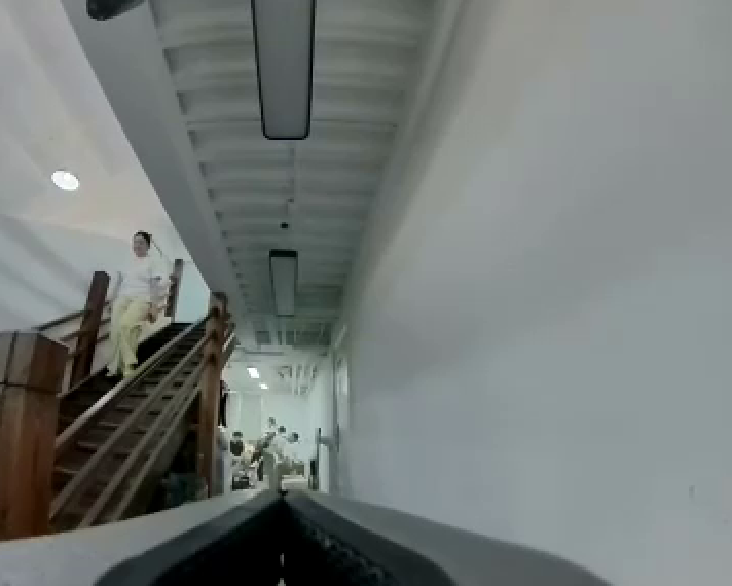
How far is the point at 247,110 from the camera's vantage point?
56.45 inches

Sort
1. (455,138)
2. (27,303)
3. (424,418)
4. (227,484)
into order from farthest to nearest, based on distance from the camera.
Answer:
(227,484)
(27,303)
(424,418)
(455,138)

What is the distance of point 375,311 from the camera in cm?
211.2

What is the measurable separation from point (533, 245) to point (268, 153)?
1552 millimetres

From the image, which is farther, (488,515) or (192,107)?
(192,107)

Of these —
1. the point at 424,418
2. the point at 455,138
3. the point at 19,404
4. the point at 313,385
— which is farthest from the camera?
the point at 313,385

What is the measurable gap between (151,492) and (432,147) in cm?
233.0

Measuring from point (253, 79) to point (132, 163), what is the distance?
1.55m

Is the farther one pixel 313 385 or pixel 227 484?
pixel 313 385

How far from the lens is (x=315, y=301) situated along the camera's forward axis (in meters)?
3.54

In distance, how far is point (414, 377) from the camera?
1.36m

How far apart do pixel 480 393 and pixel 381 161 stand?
1.50m

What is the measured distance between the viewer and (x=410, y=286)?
4.896 ft

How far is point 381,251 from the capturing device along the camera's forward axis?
2.03 meters

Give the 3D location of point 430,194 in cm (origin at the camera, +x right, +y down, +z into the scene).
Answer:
(27.0, -40.2, 128.6)

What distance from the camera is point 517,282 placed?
0.76 meters

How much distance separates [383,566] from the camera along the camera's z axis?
47mm

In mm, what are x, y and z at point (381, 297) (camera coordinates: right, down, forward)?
(99, 25, 1988)

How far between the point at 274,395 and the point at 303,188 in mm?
2683

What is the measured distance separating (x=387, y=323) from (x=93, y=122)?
95.89 inches

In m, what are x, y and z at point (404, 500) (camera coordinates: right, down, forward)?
(0.223, 0.955, 1.274)

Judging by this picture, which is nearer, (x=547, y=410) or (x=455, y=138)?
(x=547, y=410)

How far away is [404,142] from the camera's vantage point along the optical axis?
5.183ft
